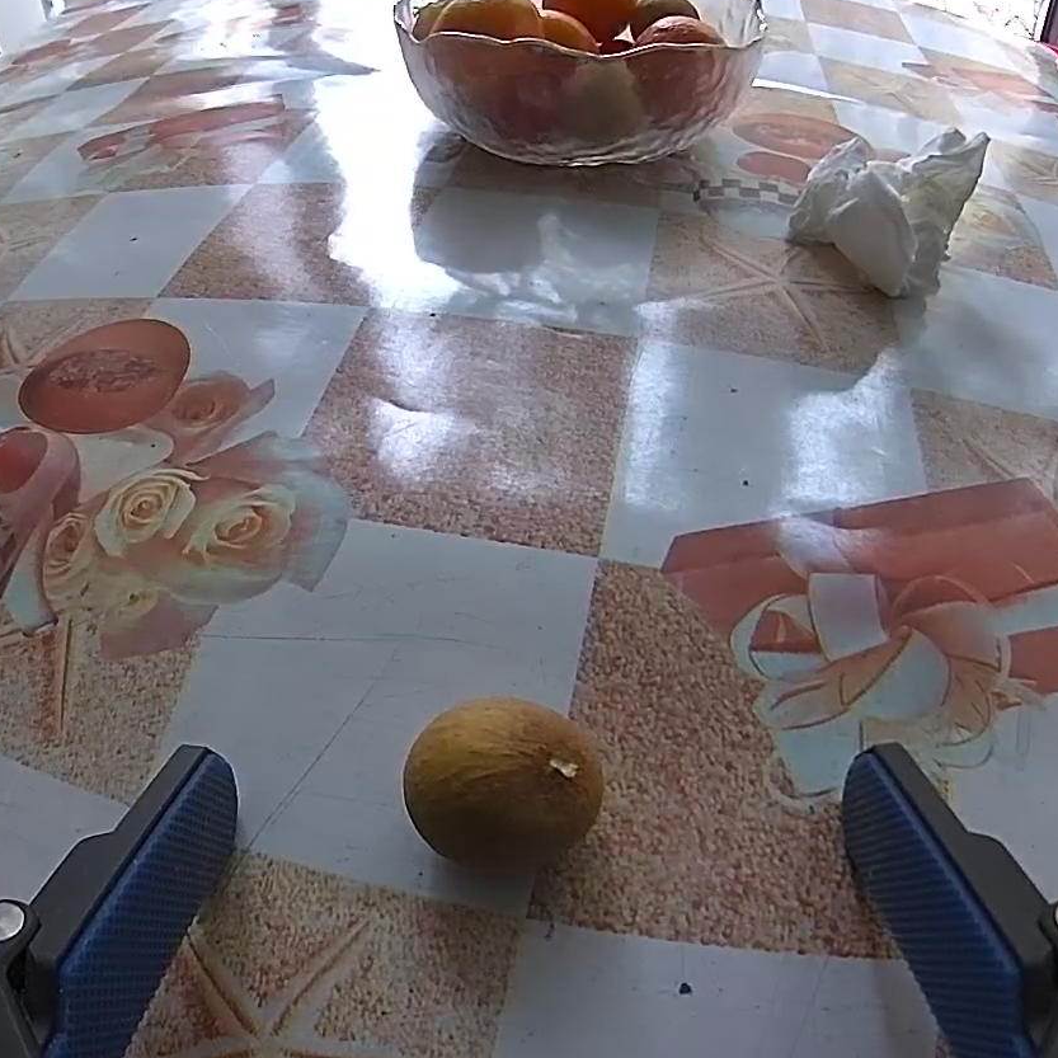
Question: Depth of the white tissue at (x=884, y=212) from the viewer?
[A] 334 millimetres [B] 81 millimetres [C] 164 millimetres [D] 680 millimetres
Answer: [C]

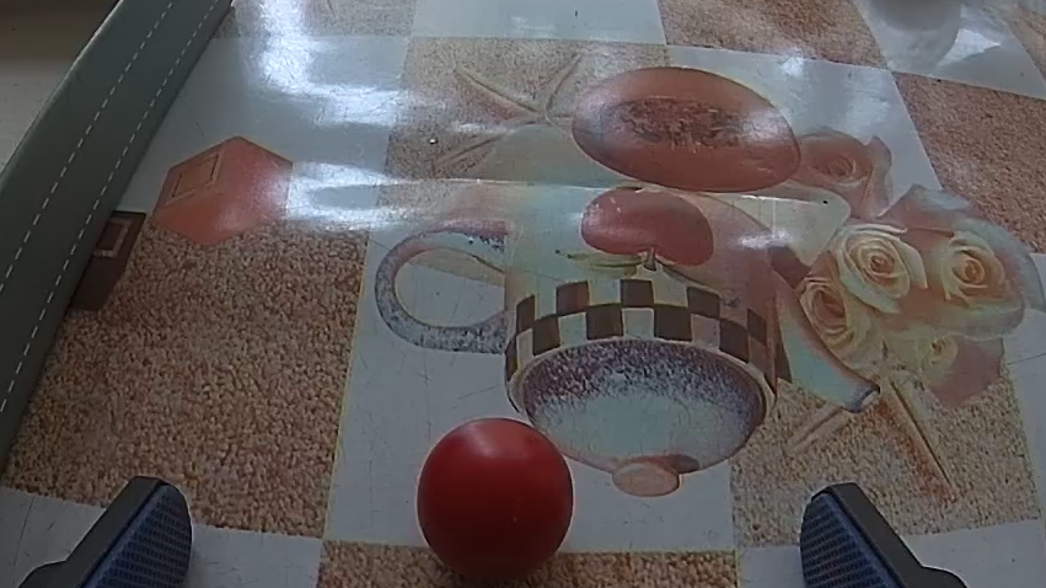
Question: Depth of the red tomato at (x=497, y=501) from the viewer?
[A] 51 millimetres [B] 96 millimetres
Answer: [B]

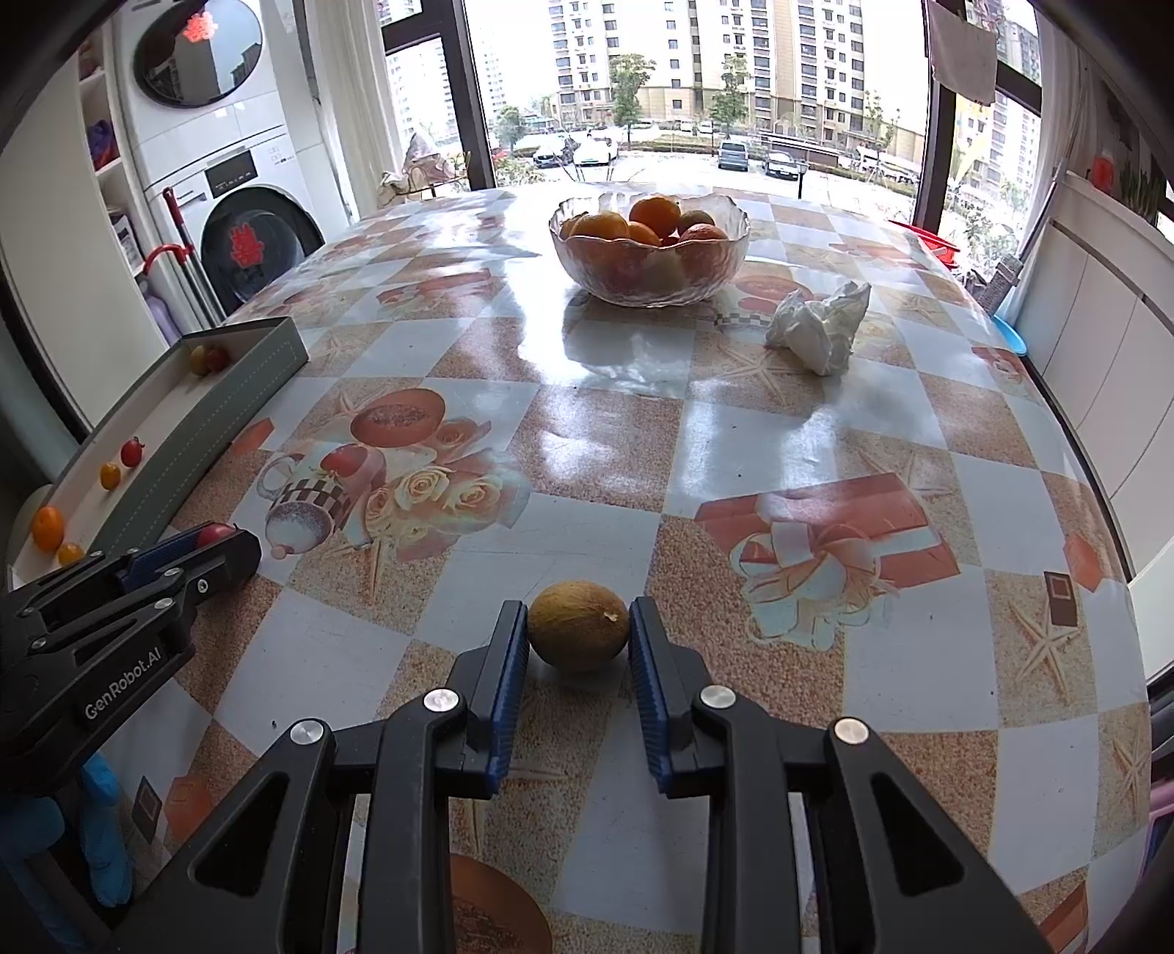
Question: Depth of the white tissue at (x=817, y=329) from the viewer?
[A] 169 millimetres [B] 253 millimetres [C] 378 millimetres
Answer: [A]

